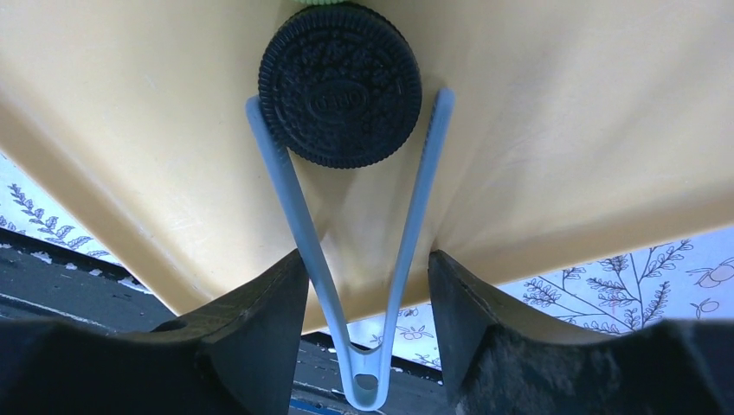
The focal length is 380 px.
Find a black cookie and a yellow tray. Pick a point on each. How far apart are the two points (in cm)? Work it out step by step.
Black cookie: pixel (340, 77), depth ≈ 9.6 cm
Yellow tray: pixel (587, 168), depth ≈ 12.5 cm
Offset in the image plane ≈ 8.3 cm
Depth offset = 12.5 - 9.6 = 2.9 cm
Straight-line distance = sqrt(offset in the image plane^2 + depth offset^2) = sqrt(8.3^2 + 2.9^2) = 8.8 cm
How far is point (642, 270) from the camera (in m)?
0.15
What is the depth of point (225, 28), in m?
0.11
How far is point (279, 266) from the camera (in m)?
0.12
